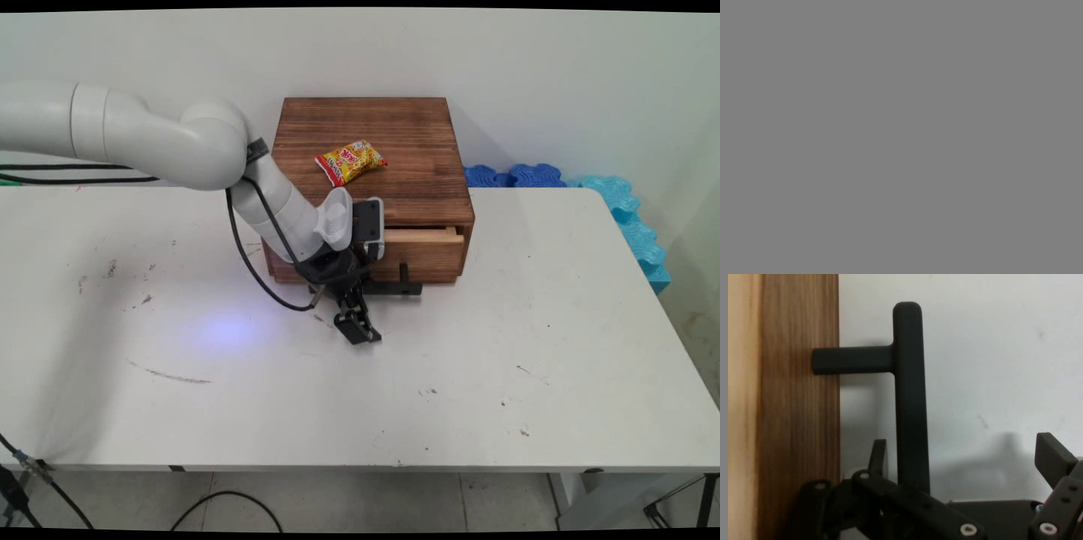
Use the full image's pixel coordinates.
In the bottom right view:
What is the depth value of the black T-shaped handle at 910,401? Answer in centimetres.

16.6

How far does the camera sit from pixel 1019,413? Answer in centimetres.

20.8

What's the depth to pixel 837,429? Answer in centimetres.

21.1

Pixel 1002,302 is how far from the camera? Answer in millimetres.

220

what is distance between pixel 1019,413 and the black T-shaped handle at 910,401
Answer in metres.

0.080

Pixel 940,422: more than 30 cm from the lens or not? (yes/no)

No

